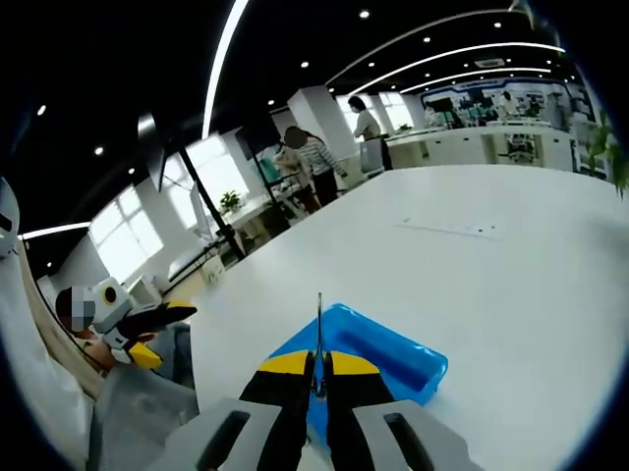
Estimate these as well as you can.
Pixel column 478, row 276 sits 25 centimeters from the camera.
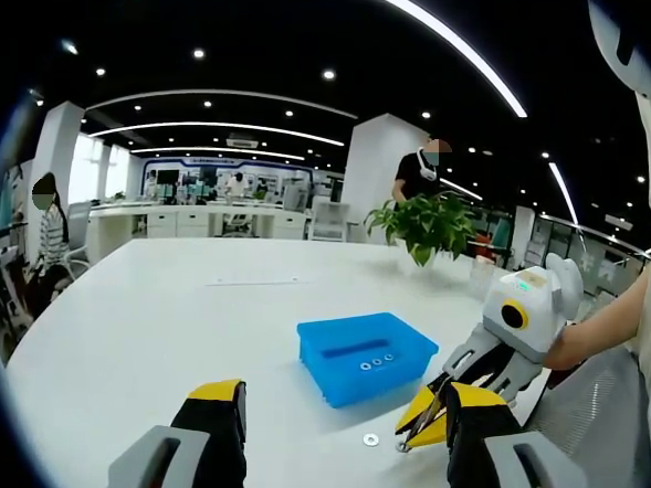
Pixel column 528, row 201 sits 392 centimeters from the camera.
